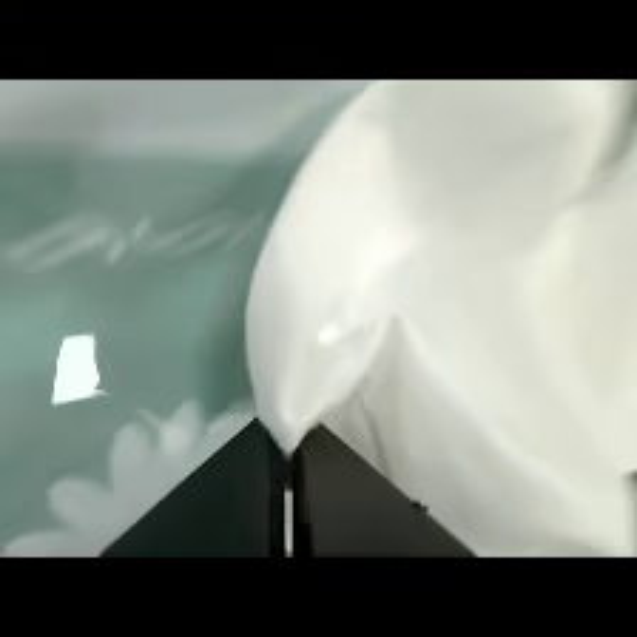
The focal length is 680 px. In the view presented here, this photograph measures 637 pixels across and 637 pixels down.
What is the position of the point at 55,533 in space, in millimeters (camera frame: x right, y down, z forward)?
(-75, 63, 212)

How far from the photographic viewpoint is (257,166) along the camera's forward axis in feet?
0.628

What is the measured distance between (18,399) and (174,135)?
8.1 centimetres

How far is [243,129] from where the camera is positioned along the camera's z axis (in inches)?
7.17

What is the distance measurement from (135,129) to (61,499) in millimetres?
114

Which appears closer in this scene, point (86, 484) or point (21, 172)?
point (21, 172)

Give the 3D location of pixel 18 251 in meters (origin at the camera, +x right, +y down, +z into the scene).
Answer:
(-0.066, -0.018, 0.161)

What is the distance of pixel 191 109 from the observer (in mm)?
169

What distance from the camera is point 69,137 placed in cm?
15.3

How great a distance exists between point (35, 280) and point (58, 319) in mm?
14

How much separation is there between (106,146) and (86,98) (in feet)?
0.050

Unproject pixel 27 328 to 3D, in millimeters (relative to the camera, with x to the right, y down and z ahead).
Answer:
(-68, 0, 172)

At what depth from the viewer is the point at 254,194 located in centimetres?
19.6

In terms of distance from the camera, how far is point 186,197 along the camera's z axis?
183 mm

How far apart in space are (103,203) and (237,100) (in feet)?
0.142

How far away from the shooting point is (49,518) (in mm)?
208

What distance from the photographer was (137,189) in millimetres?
172

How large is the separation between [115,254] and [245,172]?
43 millimetres

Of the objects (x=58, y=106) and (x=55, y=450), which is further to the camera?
(x=55, y=450)

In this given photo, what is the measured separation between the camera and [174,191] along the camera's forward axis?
0.590ft

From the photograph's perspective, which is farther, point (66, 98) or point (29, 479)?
point (29, 479)
